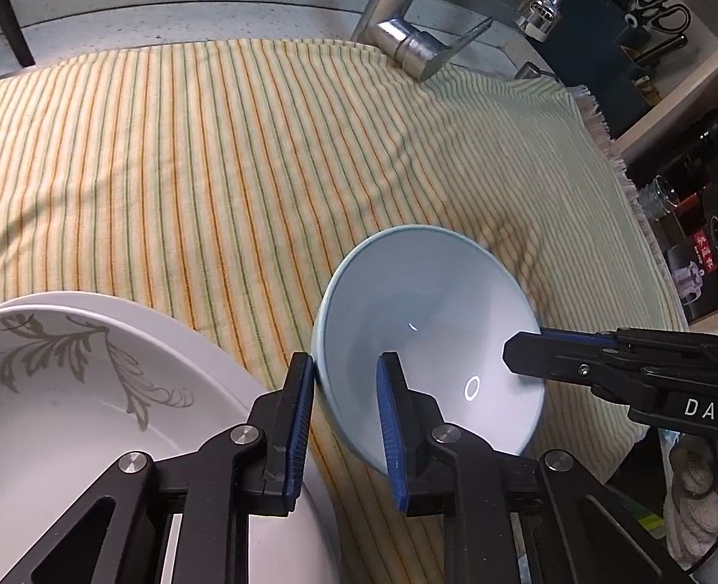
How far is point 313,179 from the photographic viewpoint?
212 mm

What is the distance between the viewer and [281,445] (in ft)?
0.255

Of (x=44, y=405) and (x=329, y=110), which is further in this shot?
(x=329, y=110)

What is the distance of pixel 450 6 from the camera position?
40.8cm

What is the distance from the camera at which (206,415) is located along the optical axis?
111mm

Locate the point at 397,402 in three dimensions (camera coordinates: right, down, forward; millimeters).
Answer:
(10, 29, 95)

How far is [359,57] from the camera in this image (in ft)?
0.907

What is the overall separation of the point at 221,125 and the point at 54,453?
19.9cm

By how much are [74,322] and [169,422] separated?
1.87 inches

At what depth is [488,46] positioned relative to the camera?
0.491m

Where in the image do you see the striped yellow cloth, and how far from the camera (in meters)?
(184, 156), 0.184 meters

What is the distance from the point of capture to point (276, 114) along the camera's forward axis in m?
0.221

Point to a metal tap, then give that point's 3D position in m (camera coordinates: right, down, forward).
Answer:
[390,5], at (0.030, -0.247, 0.251)

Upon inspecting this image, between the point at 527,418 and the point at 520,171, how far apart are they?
24.2 centimetres

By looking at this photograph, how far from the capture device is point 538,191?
0.309 m

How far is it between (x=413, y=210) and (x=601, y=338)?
14.0cm

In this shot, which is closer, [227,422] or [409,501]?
[409,501]

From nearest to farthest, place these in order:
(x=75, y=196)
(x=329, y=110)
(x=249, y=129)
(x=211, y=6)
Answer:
(x=75, y=196), (x=249, y=129), (x=329, y=110), (x=211, y=6)

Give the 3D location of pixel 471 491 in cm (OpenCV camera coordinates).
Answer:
(2.2, 3.9, 6.3)
